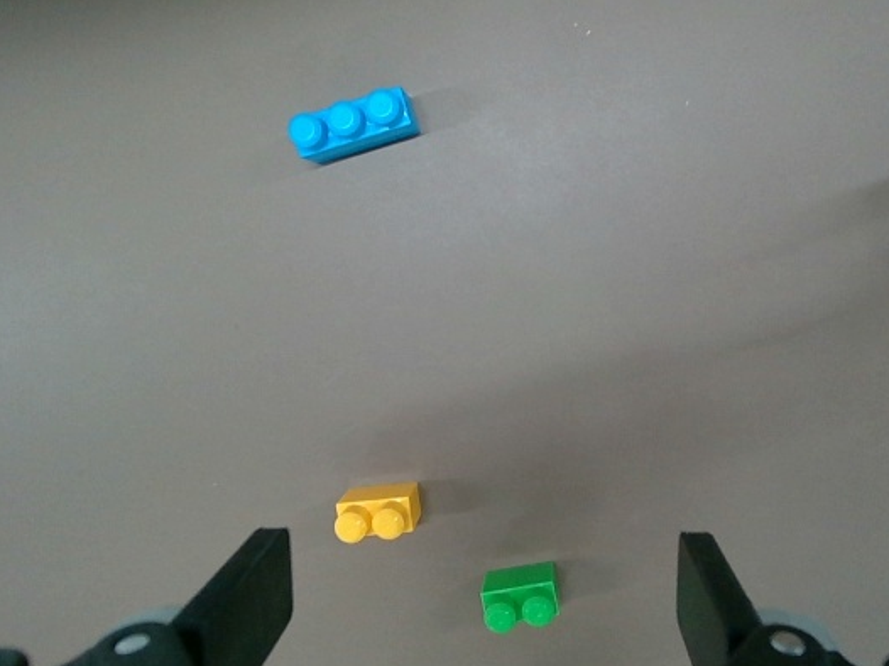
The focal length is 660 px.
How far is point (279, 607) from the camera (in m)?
0.148
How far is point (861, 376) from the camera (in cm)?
56.5
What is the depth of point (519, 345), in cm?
57.0
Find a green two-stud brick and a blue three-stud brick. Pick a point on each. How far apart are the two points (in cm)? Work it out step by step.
Green two-stud brick: pixel (518, 594), depth ~ 54.7 cm
Blue three-stud brick: pixel (376, 120), depth ~ 51.9 cm
Difference across the image ~ 40.5 cm
Depth difference = 54.7 - 51.9 = 2.8 cm
Straight-line distance = sqrt(difference across the image**2 + depth difference**2) = sqrt(40.5**2 + 2.8**2) = 40.6 cm
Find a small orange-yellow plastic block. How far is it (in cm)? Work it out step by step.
Location: (386, 511)
Edges: (337, 518), (419, 509)
Apparent size = sqrt((419 - 337)**2 + (518 - 509)**2) = 82 px
Physical size ~ 6.7 cm
Distance = focal length * physical size / apparent size = 660 * 6.7 / 82 = 53.9 cm
